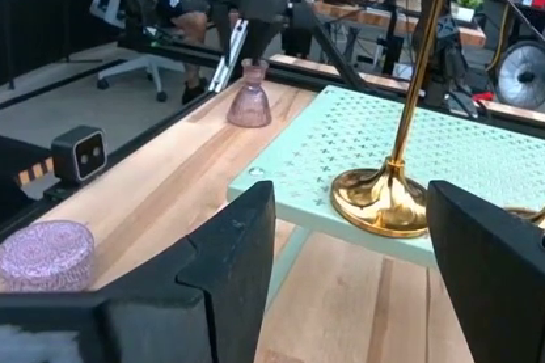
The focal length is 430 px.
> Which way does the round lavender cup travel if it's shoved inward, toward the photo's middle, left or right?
right
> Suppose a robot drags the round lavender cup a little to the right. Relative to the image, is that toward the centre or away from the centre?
toward the centre
